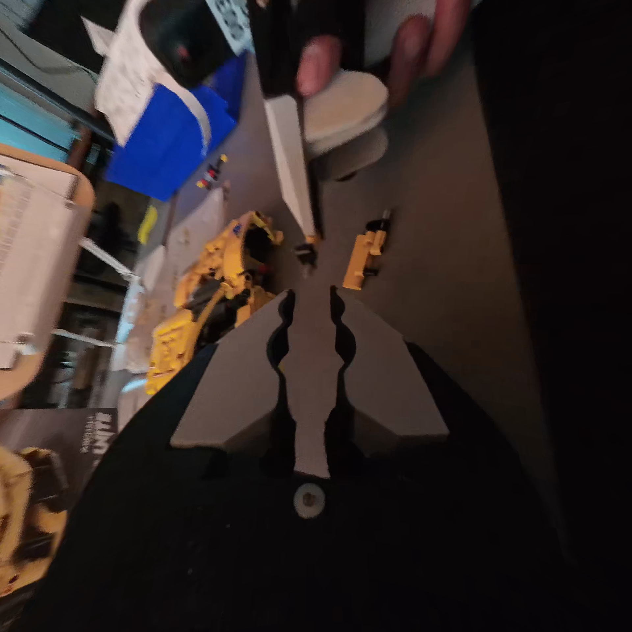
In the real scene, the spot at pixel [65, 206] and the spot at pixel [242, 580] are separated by 50.2 cm, point to point.
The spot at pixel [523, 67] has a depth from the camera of 13.0 cm.
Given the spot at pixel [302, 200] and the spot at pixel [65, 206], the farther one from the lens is the spot at pixel [65, 206].
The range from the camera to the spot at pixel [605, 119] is 10.4 cm.
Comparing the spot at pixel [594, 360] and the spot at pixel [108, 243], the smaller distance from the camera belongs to the spot at pixel [594, 360].
